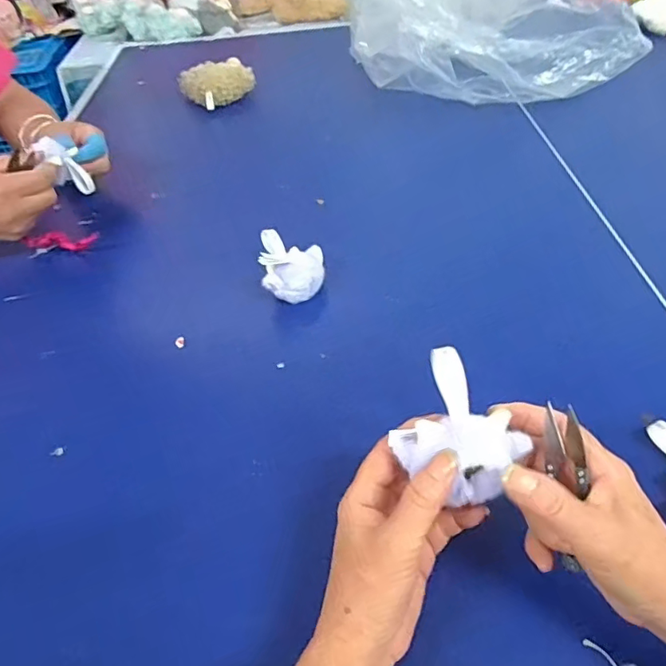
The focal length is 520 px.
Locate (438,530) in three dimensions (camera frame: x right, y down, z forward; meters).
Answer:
(0.065, 0.121, 0.314)

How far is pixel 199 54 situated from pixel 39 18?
0.535 m

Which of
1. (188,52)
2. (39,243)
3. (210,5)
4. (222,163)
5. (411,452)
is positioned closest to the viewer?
(411,452)

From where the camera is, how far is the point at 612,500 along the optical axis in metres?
0.270

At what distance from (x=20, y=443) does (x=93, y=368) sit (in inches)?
3.43

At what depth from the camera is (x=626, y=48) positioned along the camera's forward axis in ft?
2.700

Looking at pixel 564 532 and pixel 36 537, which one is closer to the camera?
pixel 564 532

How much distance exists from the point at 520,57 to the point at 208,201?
54.1cm

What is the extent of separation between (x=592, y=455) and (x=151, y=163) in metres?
0.755

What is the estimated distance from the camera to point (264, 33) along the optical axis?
1.225m

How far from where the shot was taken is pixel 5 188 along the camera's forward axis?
0.556m

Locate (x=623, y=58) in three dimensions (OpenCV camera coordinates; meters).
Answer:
(0.459, -0.432, 0.825)

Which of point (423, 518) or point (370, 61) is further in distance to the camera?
point (370, 61)

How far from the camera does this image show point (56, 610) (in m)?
0.391

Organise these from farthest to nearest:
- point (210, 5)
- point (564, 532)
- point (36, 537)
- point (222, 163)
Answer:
point (210, 5)
point (222, 163)
point (36, 537)
point (564, 532)

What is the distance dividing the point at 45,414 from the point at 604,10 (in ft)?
3.043

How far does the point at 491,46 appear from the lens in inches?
32.36

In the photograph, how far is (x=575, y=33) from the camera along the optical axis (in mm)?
817

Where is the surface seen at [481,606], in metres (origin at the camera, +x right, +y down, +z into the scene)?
(0.093, 0.171, 0.318)

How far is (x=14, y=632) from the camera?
379 mm

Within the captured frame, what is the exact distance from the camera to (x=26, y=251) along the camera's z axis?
0.652m

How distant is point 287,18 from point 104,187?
75.5 centimetres

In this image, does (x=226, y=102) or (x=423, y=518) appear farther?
(x=226, y=102)
